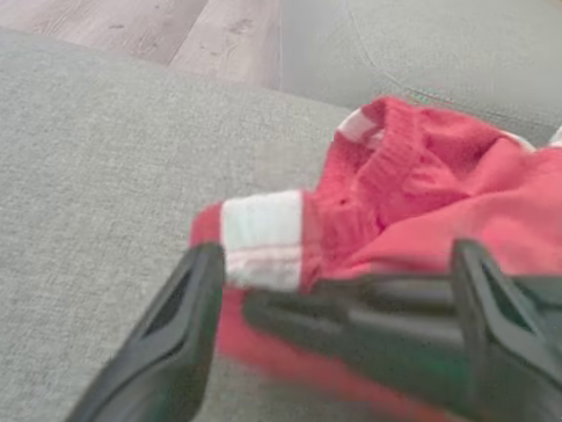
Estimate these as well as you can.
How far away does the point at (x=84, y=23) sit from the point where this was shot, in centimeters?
129.3 centimeters
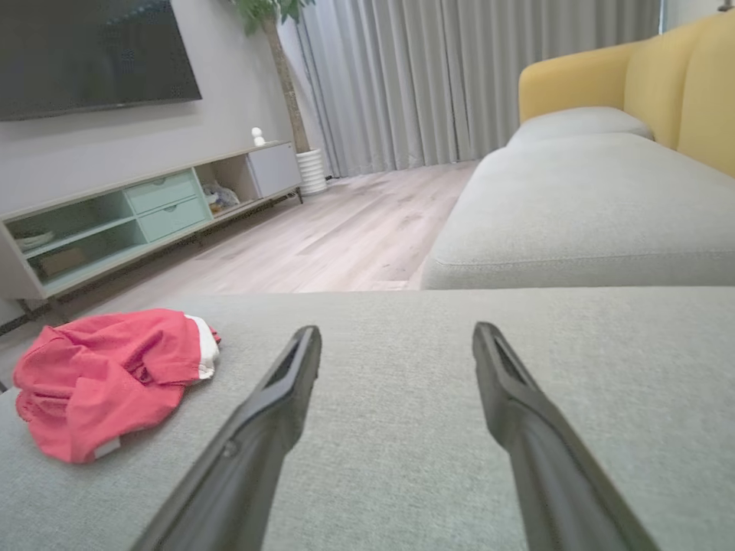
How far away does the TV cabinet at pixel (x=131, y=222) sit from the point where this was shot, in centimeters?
206.6 centimeters
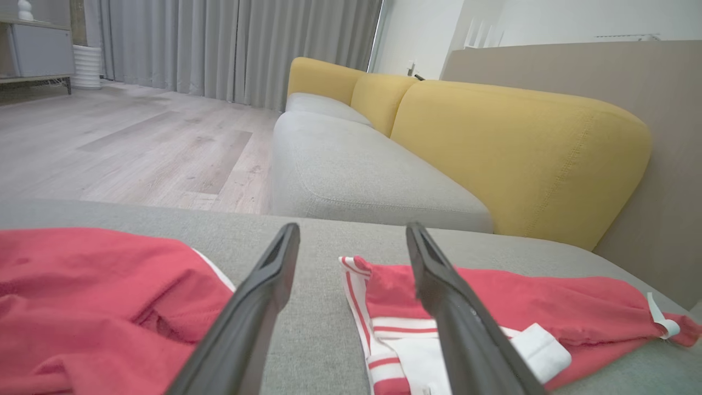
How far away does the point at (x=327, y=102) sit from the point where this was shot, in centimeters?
223.5 centimeters
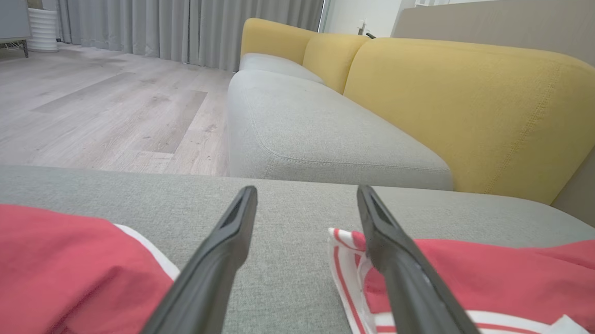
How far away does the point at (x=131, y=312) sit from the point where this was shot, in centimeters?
11.7 centimeters
